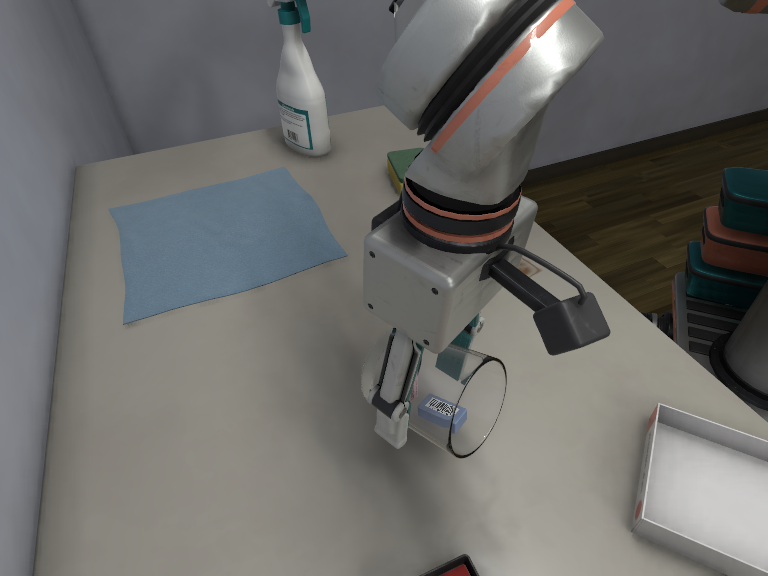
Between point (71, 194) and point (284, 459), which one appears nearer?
point (284, 459)

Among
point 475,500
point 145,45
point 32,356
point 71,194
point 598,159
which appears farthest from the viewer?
point 598,159

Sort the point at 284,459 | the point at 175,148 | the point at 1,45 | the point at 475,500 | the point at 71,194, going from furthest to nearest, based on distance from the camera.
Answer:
the point at 175,148 → the point at 71,194 → the point at 1,45 → the point at 284,459 → the point at 475,500

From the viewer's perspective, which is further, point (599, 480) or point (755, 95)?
point (755, 95)

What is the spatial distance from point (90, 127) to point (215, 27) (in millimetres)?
649

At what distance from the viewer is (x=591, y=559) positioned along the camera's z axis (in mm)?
375

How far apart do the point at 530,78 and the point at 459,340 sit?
9.96 inches

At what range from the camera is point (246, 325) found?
0.571 metres

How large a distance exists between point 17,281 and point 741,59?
3277 millimetres

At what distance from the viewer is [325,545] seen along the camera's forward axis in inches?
15.30

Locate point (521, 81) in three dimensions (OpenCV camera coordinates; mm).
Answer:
(51, -77, 183)

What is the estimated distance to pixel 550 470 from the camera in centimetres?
42.9

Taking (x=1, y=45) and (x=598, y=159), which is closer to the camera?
(x=1, y=45)

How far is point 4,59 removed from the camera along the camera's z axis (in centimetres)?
68.0

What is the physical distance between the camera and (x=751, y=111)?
2.874m

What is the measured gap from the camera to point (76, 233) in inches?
28.38

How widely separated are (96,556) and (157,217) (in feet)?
1.612

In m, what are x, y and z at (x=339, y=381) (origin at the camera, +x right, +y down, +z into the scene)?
(-0.046, 0.096, 0.507)

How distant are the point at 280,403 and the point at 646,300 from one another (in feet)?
5.779

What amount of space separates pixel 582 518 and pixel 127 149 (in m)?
1.675

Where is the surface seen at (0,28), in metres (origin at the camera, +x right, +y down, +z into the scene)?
(-0.548, -0.371, 0.703)

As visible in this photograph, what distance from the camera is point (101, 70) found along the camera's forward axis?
1508mm

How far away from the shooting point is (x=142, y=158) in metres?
0.891
